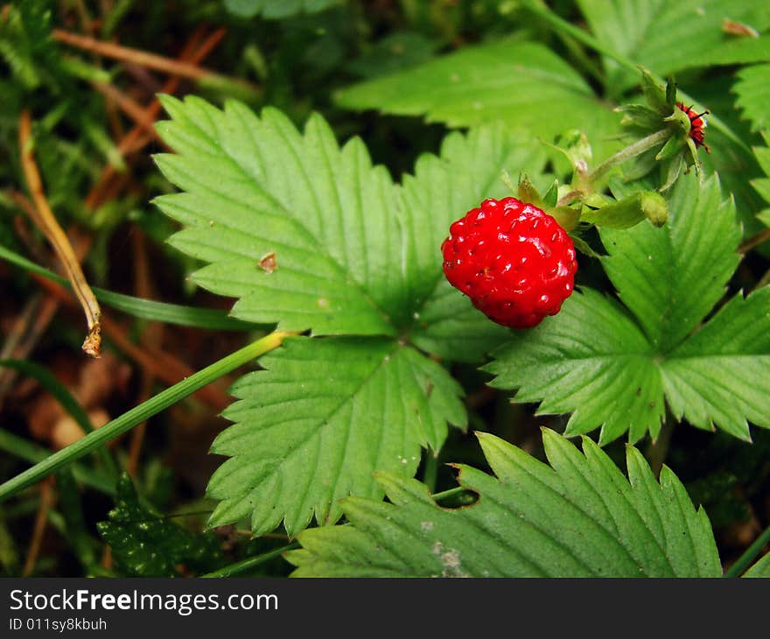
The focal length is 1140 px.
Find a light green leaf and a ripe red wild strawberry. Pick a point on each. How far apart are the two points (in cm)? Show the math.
Light green leaf: pixel (521, 521), depth ≈ 10.8 cm
Ripe red wild strawberry: pixel (511, 261), depth ≈ 10.6 cm
Offset in the image plane ≈ 2.4 cm
Depth offset = 10.8 − 10.6 = 0.2 cm
Total distance = √(offset in the image plane² + depth offset²) = √(2.4² + 0.2²) = 2.4 cm
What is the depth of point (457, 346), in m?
0.125
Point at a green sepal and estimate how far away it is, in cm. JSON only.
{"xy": [630, 211], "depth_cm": 10.7}
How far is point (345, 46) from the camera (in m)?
0.174
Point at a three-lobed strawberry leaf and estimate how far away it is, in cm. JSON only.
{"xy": [331, 290], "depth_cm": 12.4}
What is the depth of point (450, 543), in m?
0.107
